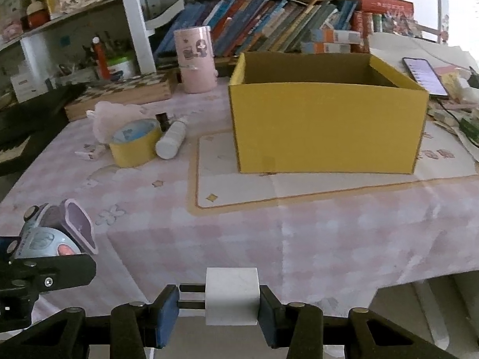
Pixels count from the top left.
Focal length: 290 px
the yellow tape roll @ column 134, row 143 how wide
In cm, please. 8.1 centimeters
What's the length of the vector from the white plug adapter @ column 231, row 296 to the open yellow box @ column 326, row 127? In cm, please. 25.0 centimeters
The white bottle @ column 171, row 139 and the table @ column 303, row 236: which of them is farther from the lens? the white bottle
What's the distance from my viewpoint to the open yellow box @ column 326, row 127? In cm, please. 29.9 centimeters
